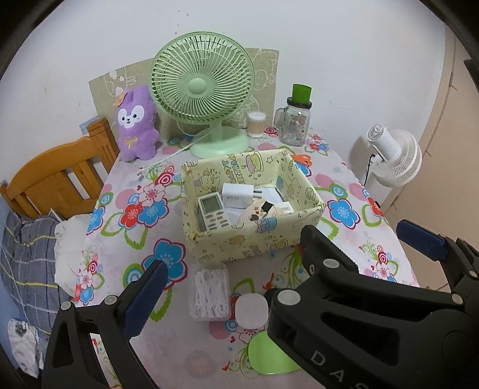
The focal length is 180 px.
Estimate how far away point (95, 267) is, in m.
0.27
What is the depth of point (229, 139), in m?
0.50
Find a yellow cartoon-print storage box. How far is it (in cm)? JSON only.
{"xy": [271, 166], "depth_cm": 35.3}
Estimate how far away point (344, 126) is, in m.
0.65
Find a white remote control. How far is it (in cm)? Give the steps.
Location: (212, 208)
Edge pixels: (201, 215), (224, 208)
Apparent span = √((224 - 201)² + (215 - 208)²) = 24 px
Real span ≈ 4.2 cm
Distance = focal length · real span / apparent span = 180 · 4.2 / 24 = 31.5 cm
